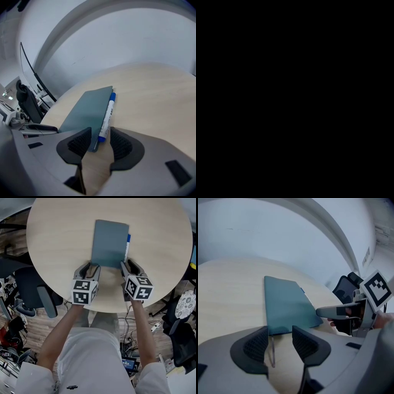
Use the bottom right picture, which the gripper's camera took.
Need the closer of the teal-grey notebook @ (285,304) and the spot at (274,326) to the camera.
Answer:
The spot at (274,326), I think.
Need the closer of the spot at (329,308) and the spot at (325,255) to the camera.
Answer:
The spot at (329,308), I think.
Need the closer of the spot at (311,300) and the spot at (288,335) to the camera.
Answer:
The spot at (288,335), I think.
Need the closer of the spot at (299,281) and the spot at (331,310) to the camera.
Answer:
The spot at (331,310), I think.
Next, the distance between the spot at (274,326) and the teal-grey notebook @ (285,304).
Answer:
Approximately 0.067 m.
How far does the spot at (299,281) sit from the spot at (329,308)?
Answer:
It comes to 0.284 m.
